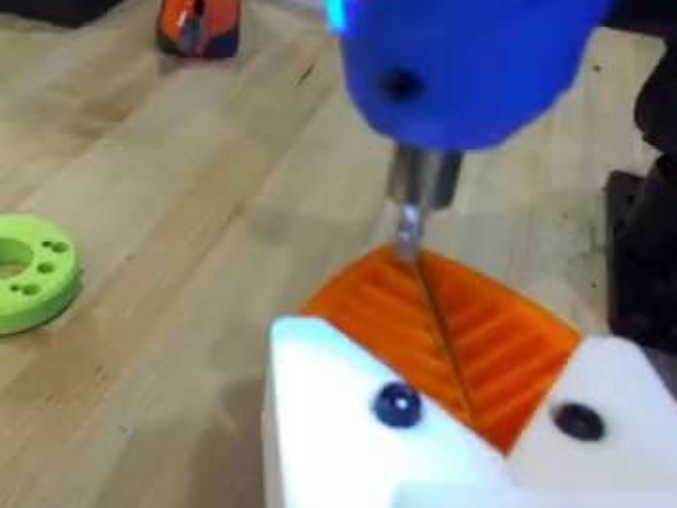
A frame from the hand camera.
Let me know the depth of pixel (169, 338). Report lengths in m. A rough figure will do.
approx. 0.38 m
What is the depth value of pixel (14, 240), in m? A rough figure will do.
approx. 0.39 m
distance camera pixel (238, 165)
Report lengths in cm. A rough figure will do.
approx. 53 cm
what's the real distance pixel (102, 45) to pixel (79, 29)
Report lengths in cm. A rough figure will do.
approx. 5 cm
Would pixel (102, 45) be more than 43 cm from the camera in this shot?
yes
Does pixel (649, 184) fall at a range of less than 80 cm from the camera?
yes
